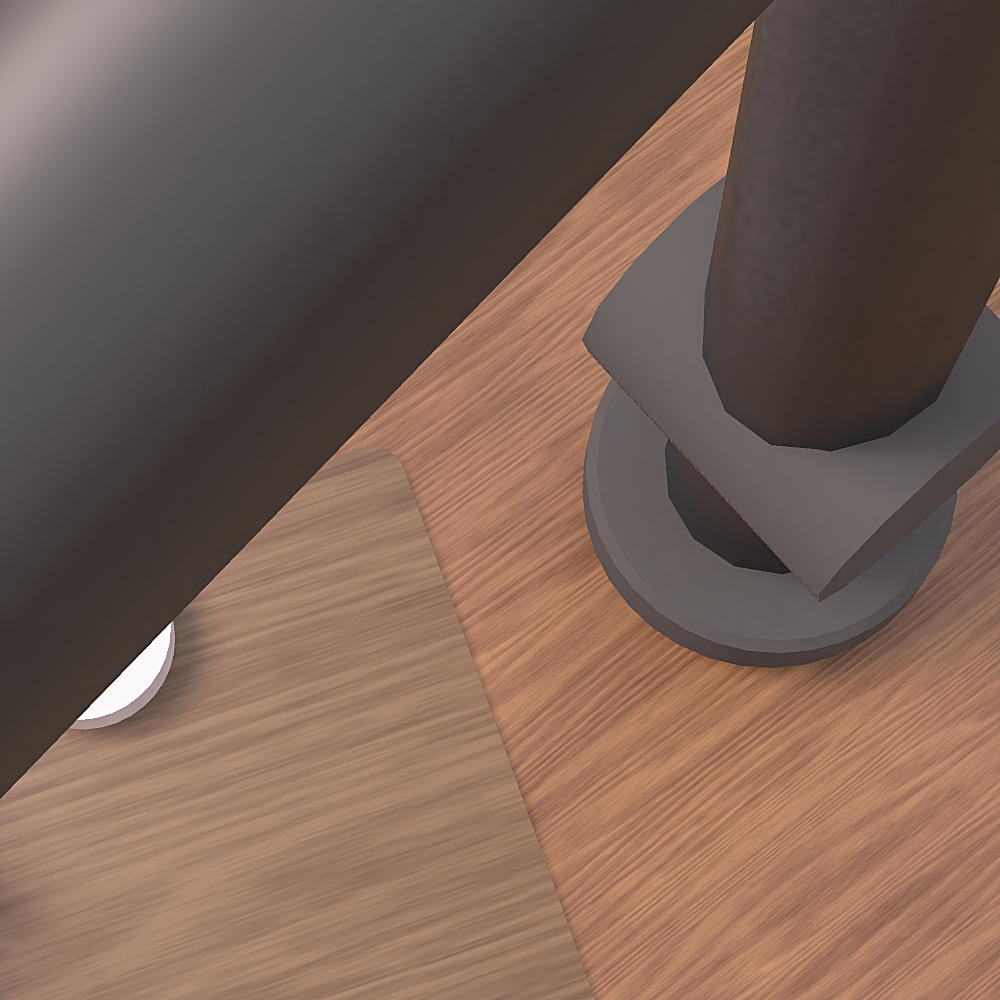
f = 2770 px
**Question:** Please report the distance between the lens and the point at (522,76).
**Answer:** 33.9 cm

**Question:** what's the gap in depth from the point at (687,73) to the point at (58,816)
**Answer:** 69.3 cm

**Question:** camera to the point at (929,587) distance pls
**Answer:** 108.5 cm

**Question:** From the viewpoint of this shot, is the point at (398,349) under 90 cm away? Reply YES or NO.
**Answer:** YES

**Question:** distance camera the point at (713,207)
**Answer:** 89.7 cm

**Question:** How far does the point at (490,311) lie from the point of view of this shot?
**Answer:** 111.1 cm

